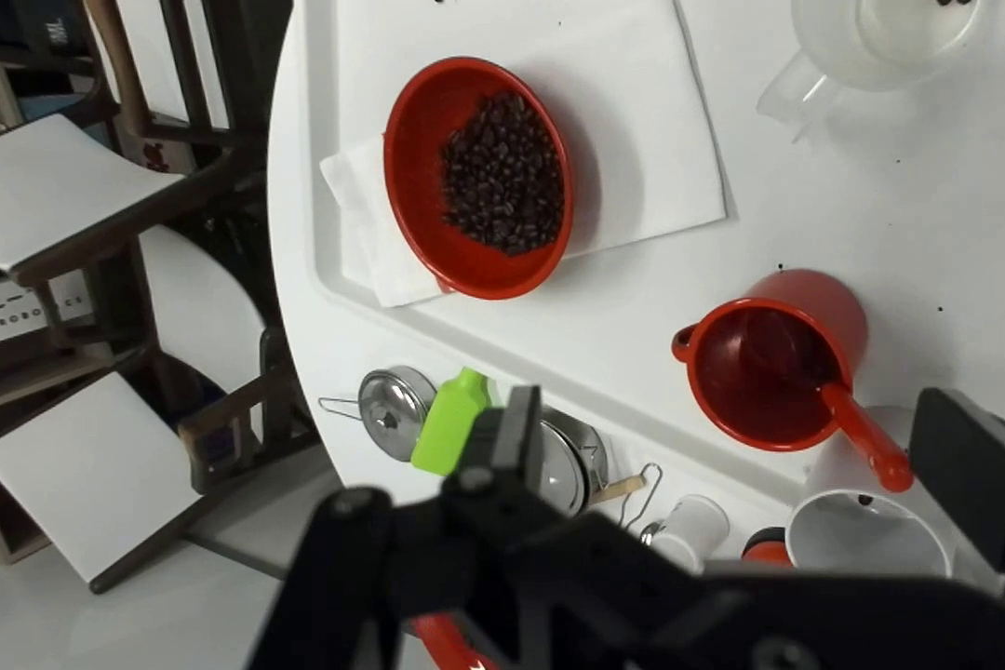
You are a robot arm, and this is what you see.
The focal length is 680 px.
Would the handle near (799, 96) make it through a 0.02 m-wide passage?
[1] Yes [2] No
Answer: 2
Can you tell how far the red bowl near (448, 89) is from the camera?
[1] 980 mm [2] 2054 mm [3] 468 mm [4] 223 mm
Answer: 3
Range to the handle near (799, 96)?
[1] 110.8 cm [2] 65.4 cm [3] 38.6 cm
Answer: 3
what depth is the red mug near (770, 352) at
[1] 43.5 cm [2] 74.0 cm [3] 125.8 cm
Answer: 1
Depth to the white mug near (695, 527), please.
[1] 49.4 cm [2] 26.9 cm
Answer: 1
